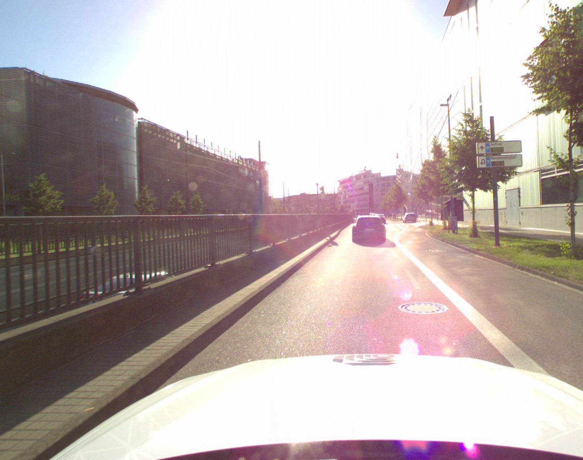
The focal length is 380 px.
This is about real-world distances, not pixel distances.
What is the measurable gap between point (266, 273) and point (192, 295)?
2691 millimetres

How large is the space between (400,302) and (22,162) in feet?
219

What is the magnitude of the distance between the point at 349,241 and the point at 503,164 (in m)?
8.99

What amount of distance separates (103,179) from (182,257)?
7448 cm

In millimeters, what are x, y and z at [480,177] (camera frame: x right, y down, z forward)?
(10143, -2729, 18723)

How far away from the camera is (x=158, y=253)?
594cm

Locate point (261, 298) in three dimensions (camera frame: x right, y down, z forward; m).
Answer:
(-0.48, 1.21, 7.13)

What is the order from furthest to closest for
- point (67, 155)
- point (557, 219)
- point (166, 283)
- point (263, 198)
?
point (67, 155)
point (263, 198)
point (557, 219)
point (166, 283)

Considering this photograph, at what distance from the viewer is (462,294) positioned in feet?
21.3

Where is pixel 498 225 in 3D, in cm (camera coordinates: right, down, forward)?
(1569, -26, 2637)

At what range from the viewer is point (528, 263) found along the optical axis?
29.4 feet

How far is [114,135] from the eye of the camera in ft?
248

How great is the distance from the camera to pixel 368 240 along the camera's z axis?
20.6m

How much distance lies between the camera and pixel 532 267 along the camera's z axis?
8528mm

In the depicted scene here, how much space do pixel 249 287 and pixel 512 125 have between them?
25.5 metres

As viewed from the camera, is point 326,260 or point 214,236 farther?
point 326,260

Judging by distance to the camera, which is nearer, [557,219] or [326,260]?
[326,260]

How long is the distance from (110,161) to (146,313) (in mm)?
76912

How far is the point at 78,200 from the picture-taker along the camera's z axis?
223 ft

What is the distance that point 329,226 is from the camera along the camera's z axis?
99.5ft

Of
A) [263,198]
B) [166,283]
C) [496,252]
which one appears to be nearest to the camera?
[166,283]

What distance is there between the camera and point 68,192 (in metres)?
70.1

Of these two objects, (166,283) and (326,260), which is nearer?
(166,283)
